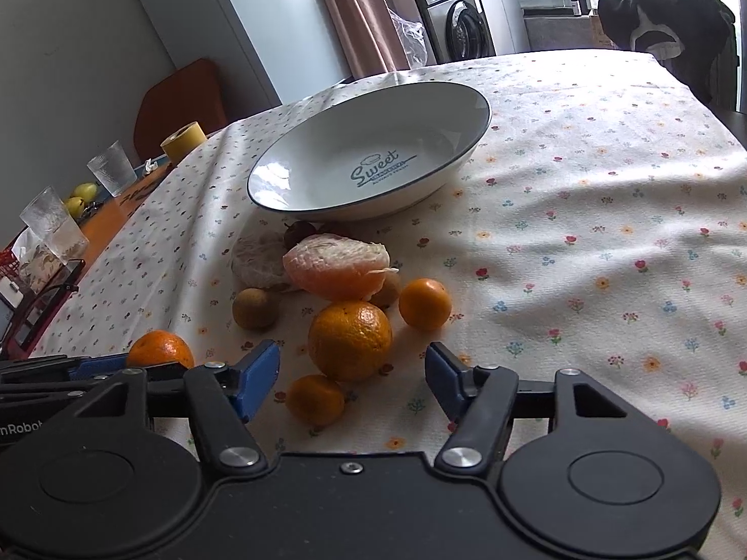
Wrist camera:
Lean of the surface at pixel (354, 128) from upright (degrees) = 54 deg
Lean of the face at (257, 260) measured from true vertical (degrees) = 71 deg
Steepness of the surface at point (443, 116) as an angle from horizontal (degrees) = 36 deg
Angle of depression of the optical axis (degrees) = 42 deg
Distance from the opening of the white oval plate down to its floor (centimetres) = 3.3 cm
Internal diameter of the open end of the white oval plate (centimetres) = 19.7 cm
